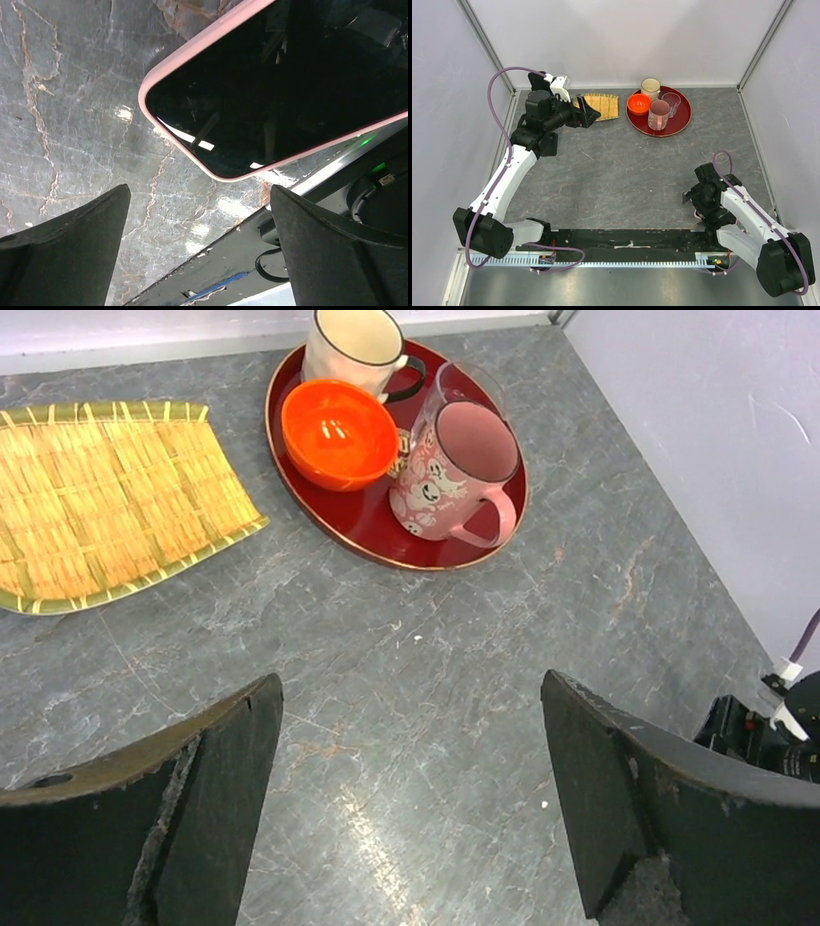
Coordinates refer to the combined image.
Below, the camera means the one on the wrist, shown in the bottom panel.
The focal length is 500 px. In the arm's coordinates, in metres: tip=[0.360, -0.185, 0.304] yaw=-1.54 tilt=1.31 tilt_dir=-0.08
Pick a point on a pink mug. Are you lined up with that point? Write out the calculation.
Pink mug: pixel (455, 470)
Where the gripper would land if lowered vertically: (276, 781)
Gap right in the image ≈ 0.106 m
Gap up in the image ≈ 0.244 m
Image right, in the arm's axes = (cos(yaw), sin(yaw)) = (cos(-1.54), sin(-1.54)) = (0.031, -1.000)
Image up, in the arm's axes = (-sin(yaw), cos(yaw)) = (1.000, 0.031)
Move = gap right * image right + gap up * image up = 0.106 * (0.031, -1.000) + 0.244 * (1.000, 0.031) = (0.247, -0.098) m
New position = tip + move = (0.360, -0.185) + (0.247, -0.098) = (0.607, -0.283) m
Distance to move = sqrt(0.247^2 + (-0.098)^2) = 0.266 m
Lined up (within 0.02 m)? 0.266 >= 0.02, so no
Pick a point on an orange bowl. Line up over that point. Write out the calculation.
Orange bowl: pixel (339, 432)
Where the gripper would land if lowered vertically: (276, 781)
Gap right in the image ≈ 0.019 m
Gap up in the image ≈ 0.323 m
Image right, in the arm's axes = (cos(yaw), sin(yaw)) = (cos(-1.54), sin(-1.54)) = (0.031, -1.000)
Image up, in the arm's axes = (-sin(yaw), cos(yaw)) = (1.000, 0.031)
Move = gap right * image right + gap up * image up = 0.019 * (0.031, -1.000) + 0.323 * (1.000, 0.031) = (0.324, -0.009) m
New position = tip + move = (0.360, -0.185) + (0.324, -0.009) = (0.684, -0.194) m
Distance to move = sqrt(0.324^2 + (-0.009)^2) = 0.324 m
Lined up before the move (within 0.02 m)? 0.324 >= 0.02, so no
